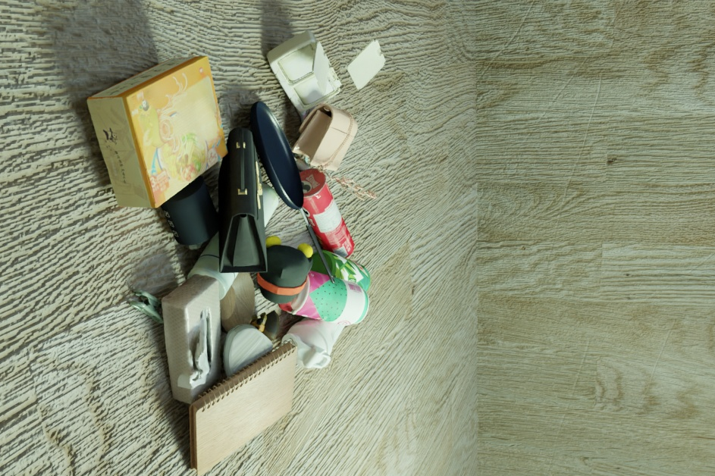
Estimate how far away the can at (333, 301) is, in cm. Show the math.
Opposite edges: (288, 312), (368, 297)
True size across the view: about 16.0 cm
Size in the image = sqrt((368 - 288)^2 + (312 - 297)^2) = 81 px
Focal length: about 700 px
Distance = focal length * true size / size in the image = 700 * 16.0 / 81 = 138.3 cm
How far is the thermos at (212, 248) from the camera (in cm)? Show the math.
Opposite edges: (269, 185), (211, 277)
True size across the view: about 17.8 cm
Size in the image = sqrt((269 - 211)^2 + (277 - 185)^2) = 109 px
Distance = focal length * true size / size in the image = 700 * 17.8 / 109 = 114.3 cm
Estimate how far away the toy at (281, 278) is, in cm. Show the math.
Opposite edges: (303, 243), (287, 312)
True size across the view: about 12.8 cm
Size in the image = sqrt((303 - 287)^2 + (312 - 243)^2) = 71 px
Distance = focal length * true size / size in the image = 700 * 12.8 / 71 = 126.2 cm
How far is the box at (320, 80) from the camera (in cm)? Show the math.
Opposite edges: (281, 87), (378, 40)
True size across the view: about 19.3 cm
Size in the image = sqrt((378 - 281)^2 + (87 - 40)^2) = 108 px
Distance = focal length * true size / size in the image = 700 * 19.3 / 108 = 125.1 cm
